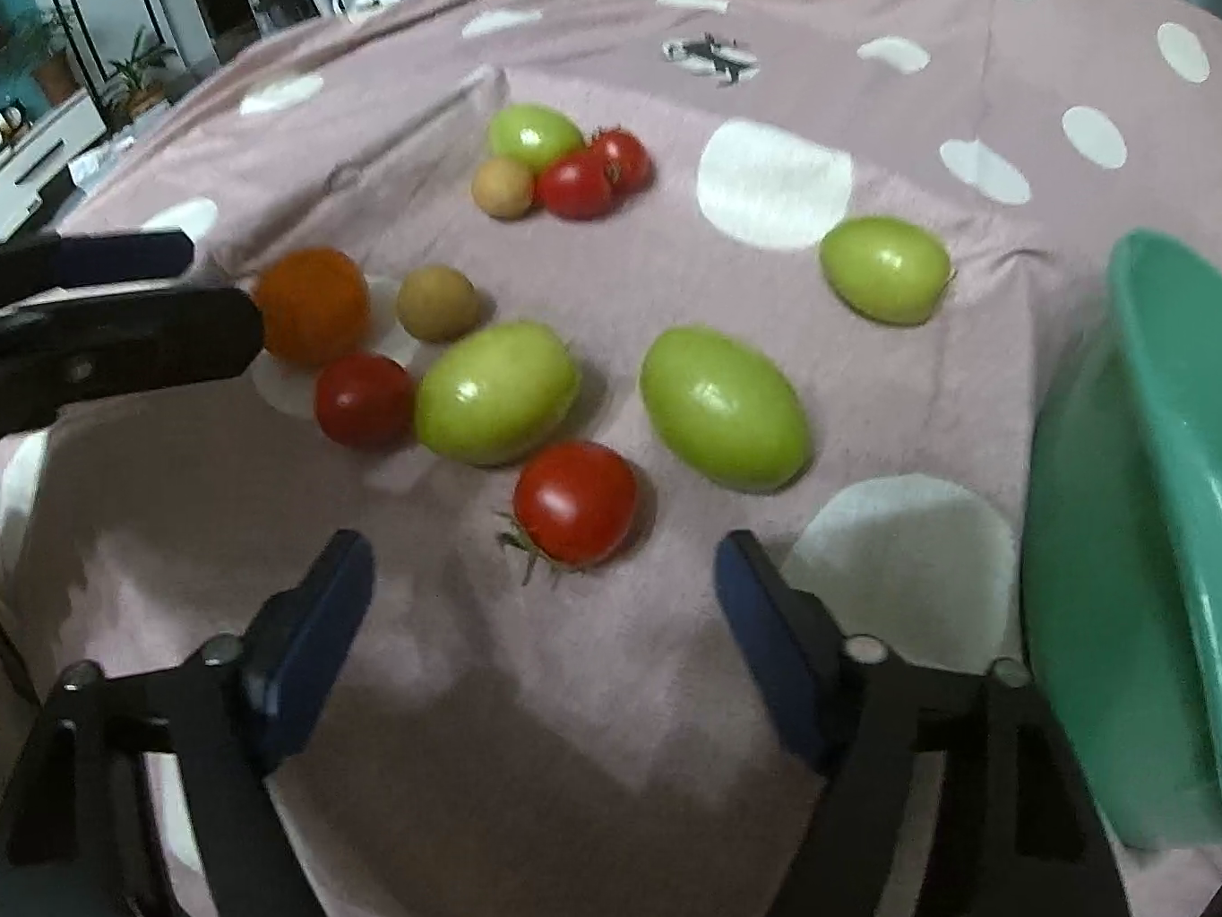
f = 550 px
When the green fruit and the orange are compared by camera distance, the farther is the green fruit.
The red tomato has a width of 2.9 cm.
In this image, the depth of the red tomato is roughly 12.2 cm.
